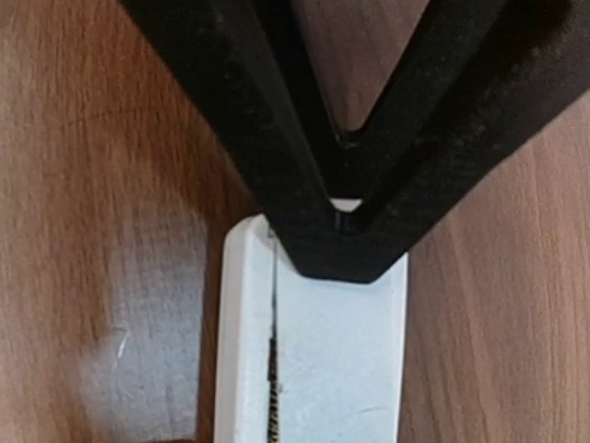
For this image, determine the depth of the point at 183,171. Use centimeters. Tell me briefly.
The point at 183,171 sits 10.4 cm from the camera.
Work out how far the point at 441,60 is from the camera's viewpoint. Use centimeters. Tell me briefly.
The camera is separated from the point at 441,60 by 7.7 cm.
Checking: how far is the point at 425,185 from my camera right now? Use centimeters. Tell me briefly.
In this image, the depth of the point at 425,185 is roughly 6.5 cm.
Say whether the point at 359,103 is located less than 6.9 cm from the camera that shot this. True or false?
false
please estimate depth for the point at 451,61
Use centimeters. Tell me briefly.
In camera coordinates, the point at 451,61 has a depth of 7.6 cm.
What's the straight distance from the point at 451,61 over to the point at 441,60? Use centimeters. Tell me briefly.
The straight-line distance between the point at 451,61 and the point at 441,60 is 0.2 cm.
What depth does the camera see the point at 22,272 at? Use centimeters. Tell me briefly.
The point at 22,272 appears at a camera distance of 8.8 cm.
